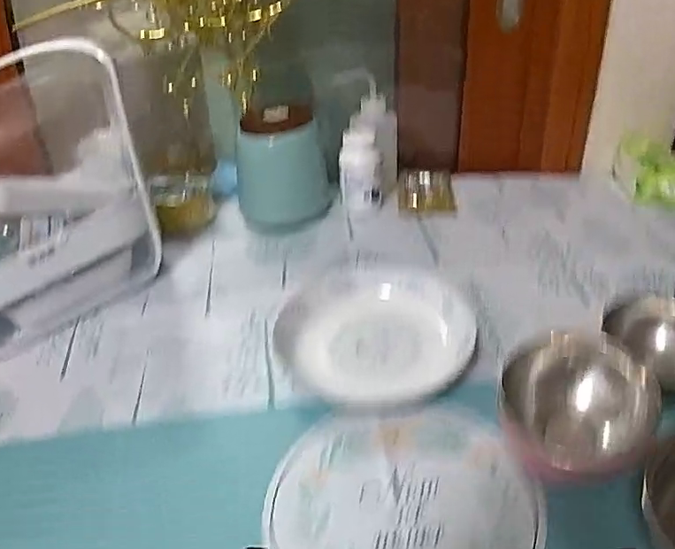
Operator: With point x=519, y=389 as zero, what's the depth of point x=584, y=171?
Robot: ~0.409 metres.
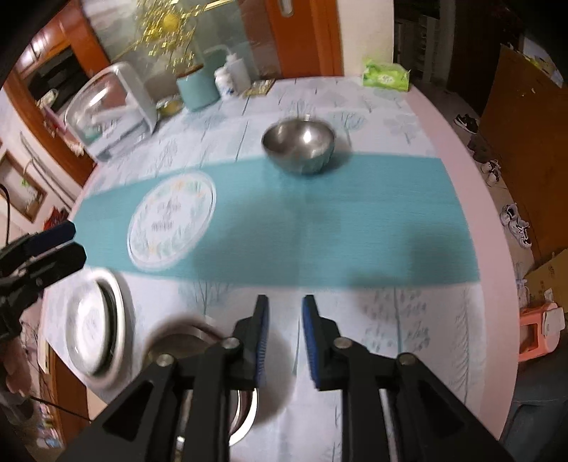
Operator: With point x=165, y=299 as zero, what's the depth of point x=295, y=71?
Robot: ~0.242 metres.
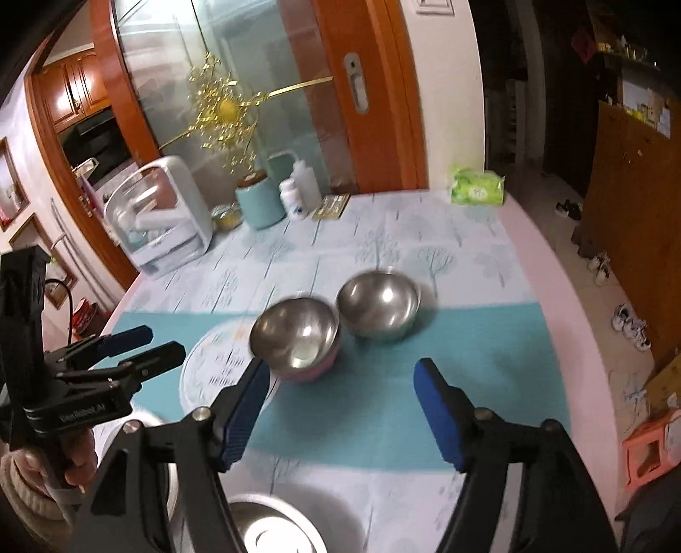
Operator: With point x=236, y=311 as zero, what's the depth of point x=357, y=121?
Robot: ~0.072 metres.
